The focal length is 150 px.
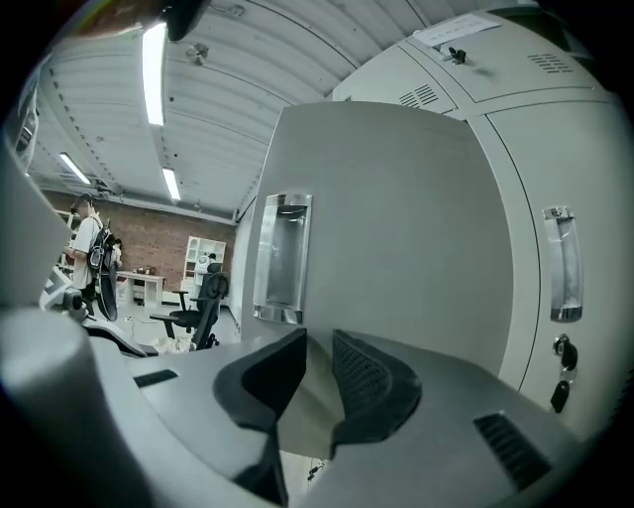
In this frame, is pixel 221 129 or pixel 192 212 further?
pixel 192 212

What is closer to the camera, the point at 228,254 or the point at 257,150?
the point at 257,150

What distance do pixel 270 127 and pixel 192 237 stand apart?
3581mm

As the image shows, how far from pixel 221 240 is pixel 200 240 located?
1.936ft

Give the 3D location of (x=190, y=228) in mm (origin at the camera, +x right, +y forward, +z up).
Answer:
(-3511, 3375, 745)

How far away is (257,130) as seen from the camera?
5.089ft

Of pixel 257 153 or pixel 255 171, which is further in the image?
pixel 255 171

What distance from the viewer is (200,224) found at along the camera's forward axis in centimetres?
356.2

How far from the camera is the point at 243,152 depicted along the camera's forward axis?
6.329 ft

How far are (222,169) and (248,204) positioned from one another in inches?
47.35

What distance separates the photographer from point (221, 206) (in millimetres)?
3830

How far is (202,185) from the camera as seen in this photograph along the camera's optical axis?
264.8 cm

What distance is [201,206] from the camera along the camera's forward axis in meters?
3.550

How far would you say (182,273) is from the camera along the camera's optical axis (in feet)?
10.403

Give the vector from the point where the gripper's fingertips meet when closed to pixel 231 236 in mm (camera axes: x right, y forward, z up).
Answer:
(-2591, 4007, 624)

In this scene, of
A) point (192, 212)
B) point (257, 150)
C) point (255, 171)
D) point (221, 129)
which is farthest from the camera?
point (192, 212)

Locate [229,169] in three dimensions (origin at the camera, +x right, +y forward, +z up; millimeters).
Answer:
(-1623, 2289, 1585)

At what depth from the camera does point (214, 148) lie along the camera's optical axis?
1747 mm

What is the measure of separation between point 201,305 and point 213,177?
7.949ft

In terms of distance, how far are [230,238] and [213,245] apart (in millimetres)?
535

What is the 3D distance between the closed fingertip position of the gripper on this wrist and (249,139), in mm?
2507

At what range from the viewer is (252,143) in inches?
69.74

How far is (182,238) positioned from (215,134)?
308.1 centimetres

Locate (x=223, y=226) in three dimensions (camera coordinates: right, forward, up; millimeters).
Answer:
(-2810, 3986, 861)

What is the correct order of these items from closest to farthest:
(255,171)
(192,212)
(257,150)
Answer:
(257,150), (255,171), (192,212)
